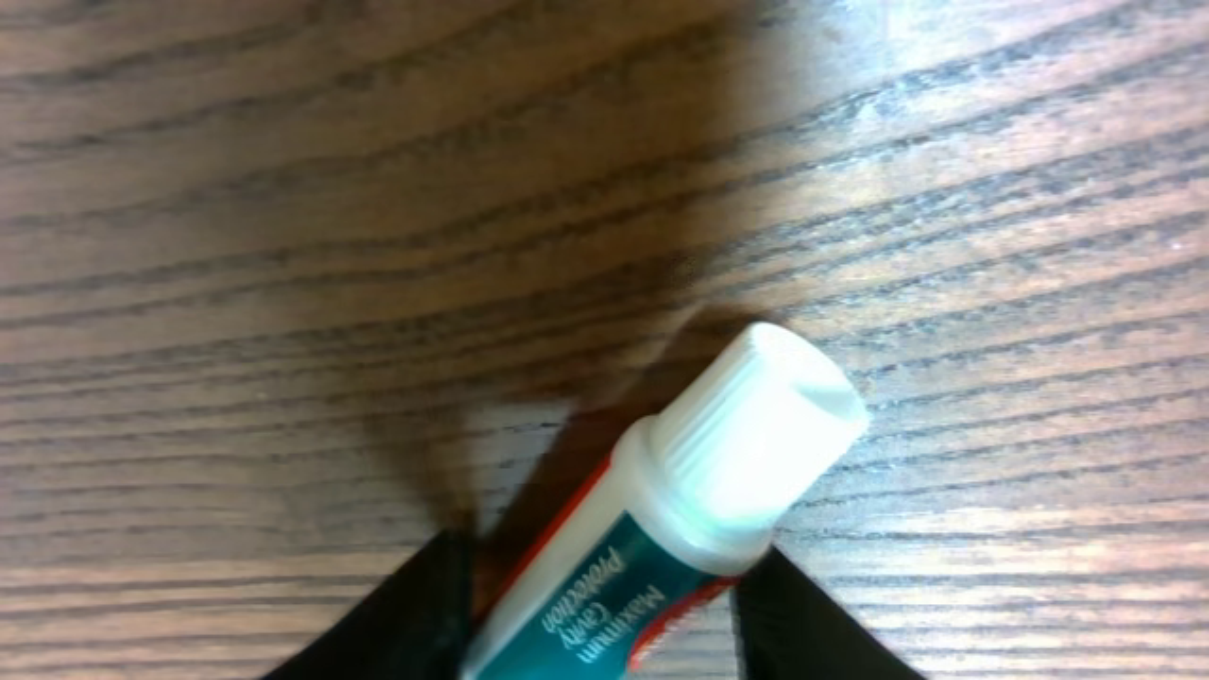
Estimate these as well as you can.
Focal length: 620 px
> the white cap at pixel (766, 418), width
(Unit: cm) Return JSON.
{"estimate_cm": 1.8}
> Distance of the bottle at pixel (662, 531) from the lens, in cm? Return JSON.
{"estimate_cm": 7.1}
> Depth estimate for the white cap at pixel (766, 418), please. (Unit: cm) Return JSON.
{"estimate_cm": 7.0}
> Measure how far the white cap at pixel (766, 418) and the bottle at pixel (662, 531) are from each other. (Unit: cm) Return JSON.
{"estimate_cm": 1.8}
